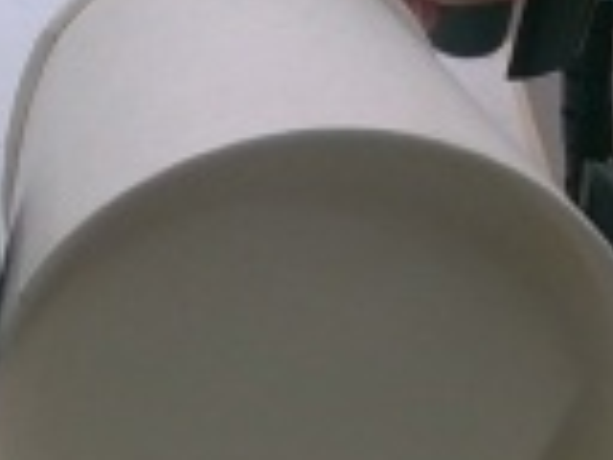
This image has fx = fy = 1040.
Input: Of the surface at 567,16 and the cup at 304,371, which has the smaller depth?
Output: The cup at 304,371 is closer.
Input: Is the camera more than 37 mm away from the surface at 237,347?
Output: Yes.
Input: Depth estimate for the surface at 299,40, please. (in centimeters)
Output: Approximately 9.9 cm.
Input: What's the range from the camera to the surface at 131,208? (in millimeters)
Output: I'd estimate 79 mm.
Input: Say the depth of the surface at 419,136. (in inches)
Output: The depth is 3.2 in.
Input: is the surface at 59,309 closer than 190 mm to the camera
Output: Yes.
